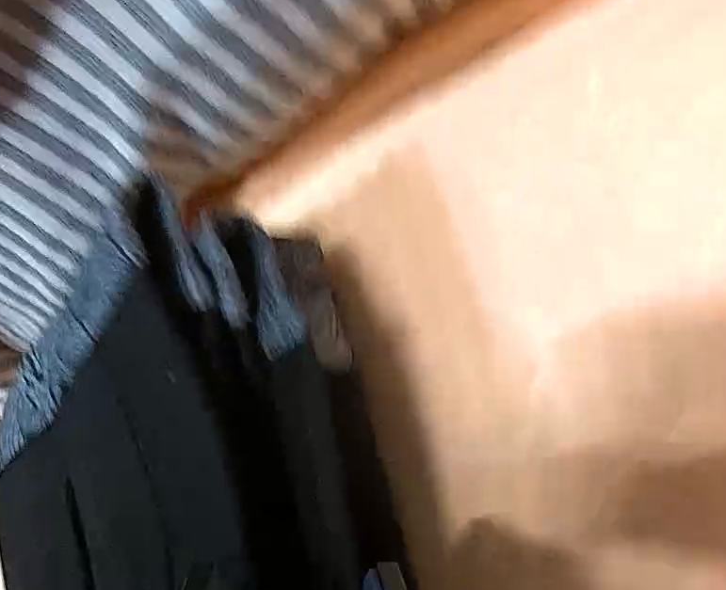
> From where the camera stands, is point x=654, y=589 or point x=530, y=229 closer?
(A) point x=654, y=589 (B) point x=530, y=229
(A)
> Tell me if point x=528, y=121 is beyond 300mm from the camera.
(A) Yes (B) No
(B)
> Estimate how far from the lens point x=19, y=156 is.
(A) 287mm (B) 70mm (C) 179mm (D) 112mm
(C)
> I need to know: is point x=151, y=95 over 90mm from the camera?
(A) Yes (B) No
(A)
> Estimate the true distance between point x=142, y=377 and point x=151, y=95.
(A) 140mm (B) 92mm (C) 61mm (D) 212mm
(B)
